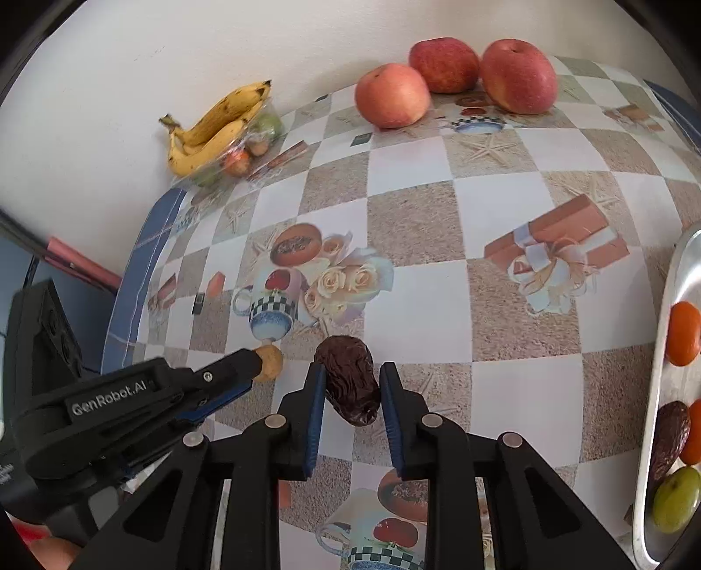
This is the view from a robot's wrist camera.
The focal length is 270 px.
Prompt: Say the depth of the surface at (276, 108). (in cm)
Response: 34.3

Prompt: Now find how far the surface at (245, 478) is from the surface at (293, 347). (in cm)
Response: 13.8

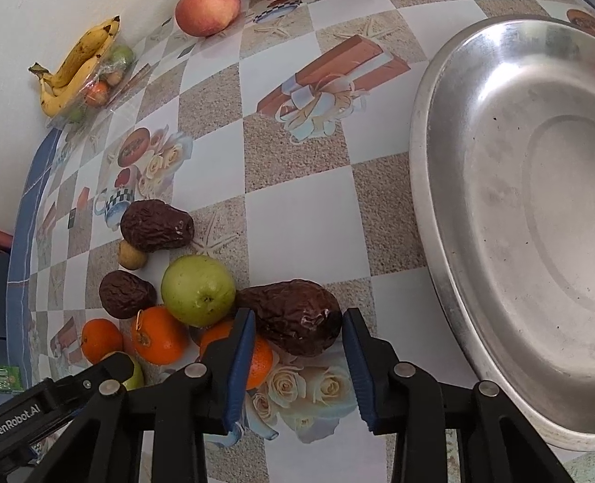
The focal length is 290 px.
Prompt: Say the depth of the surface at (49, 212). (in cm)
Response: 32.5

Prompt: Now find how far the surface at (173, 36) is from the surface at (169, 108). (in cm)
Response: 18.8

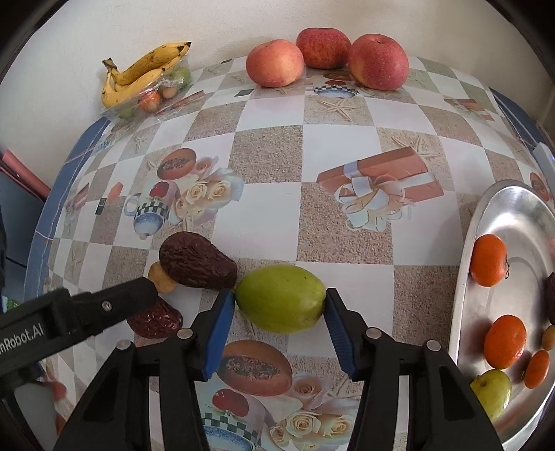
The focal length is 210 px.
Prompt: Say the depth of the surface at (226, 394). (in cm)
Response: 11.5

Prompt: Now find how far the surface at (169, 85) is from the surface at (275, 82). (in cm)
Response: 18.7

